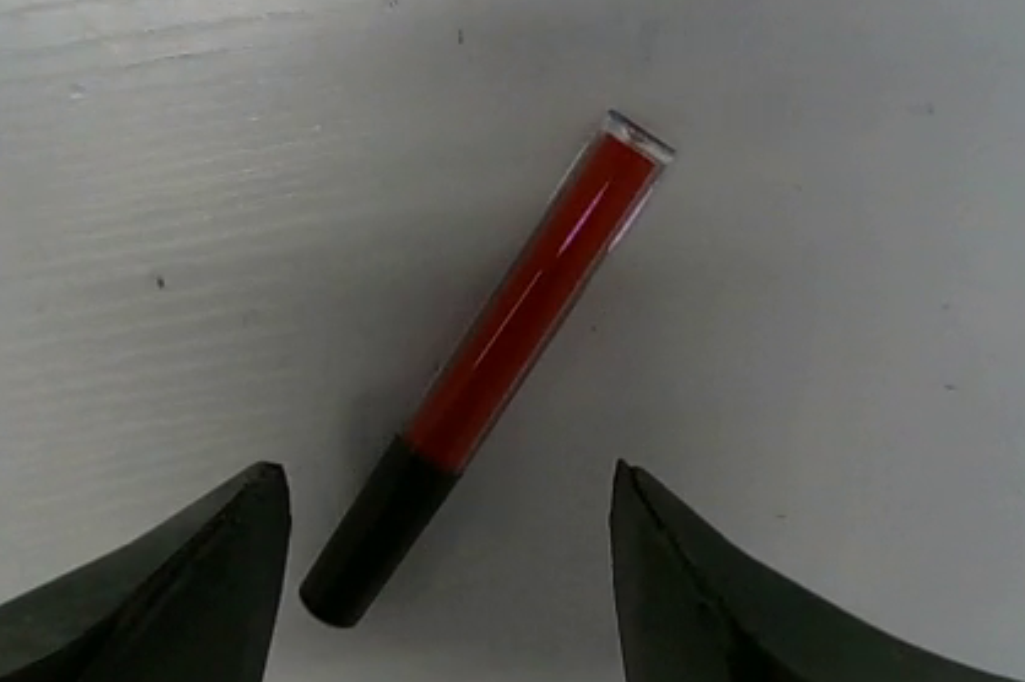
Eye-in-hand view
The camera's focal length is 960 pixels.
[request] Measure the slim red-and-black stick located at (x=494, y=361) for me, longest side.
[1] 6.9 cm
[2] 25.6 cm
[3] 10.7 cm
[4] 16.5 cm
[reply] [3]
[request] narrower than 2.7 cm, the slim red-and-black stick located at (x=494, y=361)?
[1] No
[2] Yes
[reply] [2]
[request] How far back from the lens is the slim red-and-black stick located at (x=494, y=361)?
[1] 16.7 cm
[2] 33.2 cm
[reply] [1]
